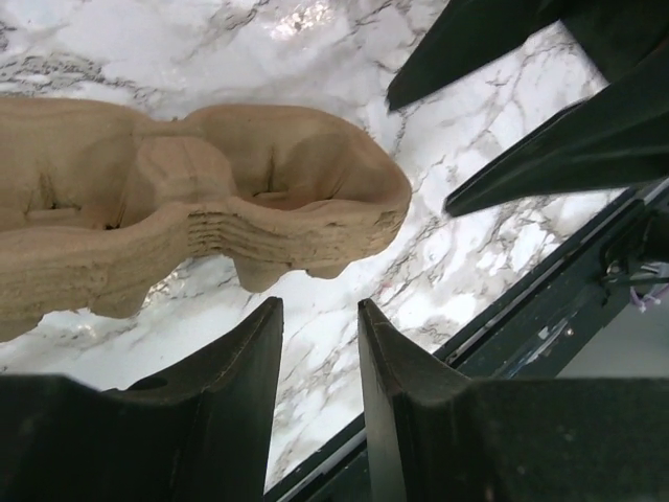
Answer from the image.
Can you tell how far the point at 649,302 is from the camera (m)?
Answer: 0.574 meters
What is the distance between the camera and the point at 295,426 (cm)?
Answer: 31.0 centimeters
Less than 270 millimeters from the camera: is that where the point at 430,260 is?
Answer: no
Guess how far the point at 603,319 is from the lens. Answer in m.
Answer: 0.525 meters
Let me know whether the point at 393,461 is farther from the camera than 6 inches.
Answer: no
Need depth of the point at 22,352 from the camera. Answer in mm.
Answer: 210 millimeters
